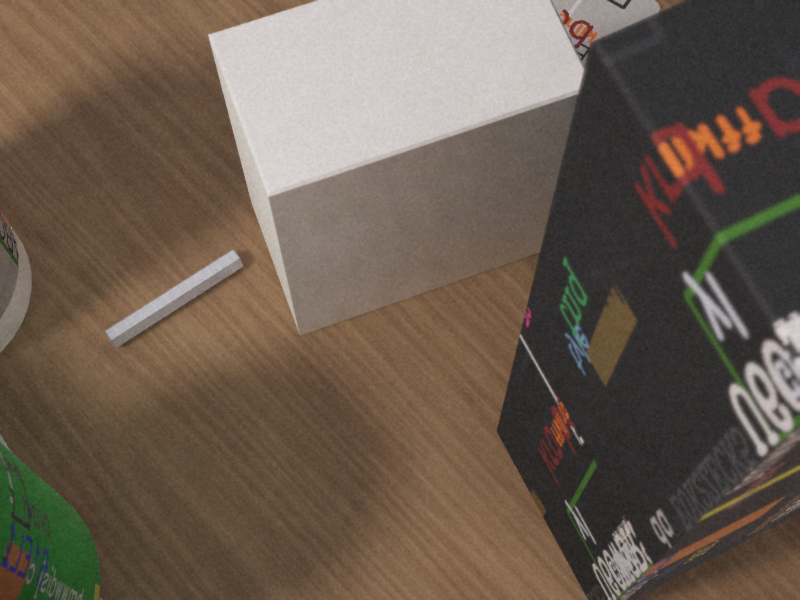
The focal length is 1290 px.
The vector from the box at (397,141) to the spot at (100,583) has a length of 16 centimeters.
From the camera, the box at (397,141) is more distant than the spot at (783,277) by 14 centimeters.
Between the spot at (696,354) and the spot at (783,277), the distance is 3 centimeters.
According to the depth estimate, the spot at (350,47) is 32 centimeters from the camera.
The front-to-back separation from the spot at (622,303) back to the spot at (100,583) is 14 centimeters.
